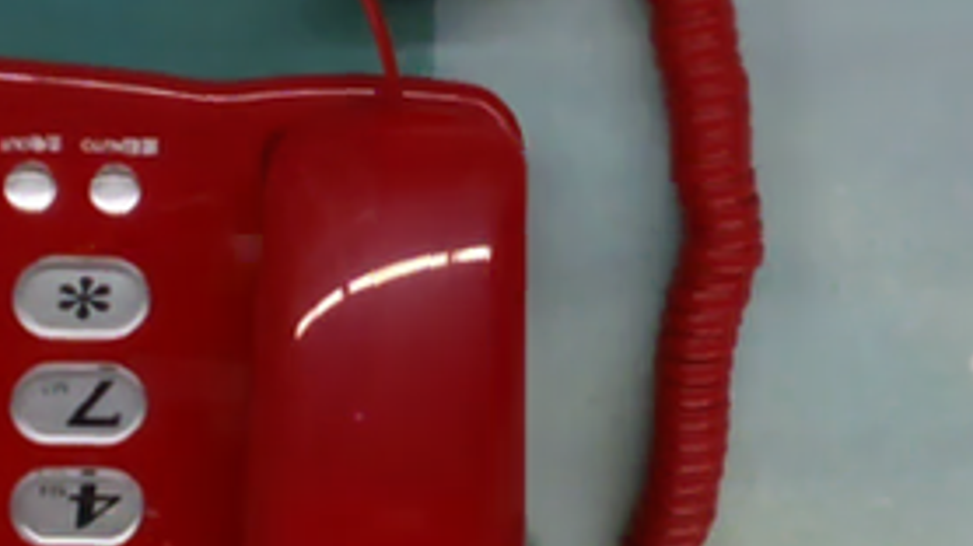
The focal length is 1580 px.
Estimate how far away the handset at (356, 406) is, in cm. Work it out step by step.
Actual span ~ 4.6 cm
Edges: (253, 406), (523, 406)
Span in the image = 523 - 253 = 270 px
Depth = focal length * actual span / span in the image = 1580 * 4.6 / 270 = 26.9 cm
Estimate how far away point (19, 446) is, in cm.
27.4
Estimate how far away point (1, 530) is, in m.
0.28
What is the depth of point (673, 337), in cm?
30.3
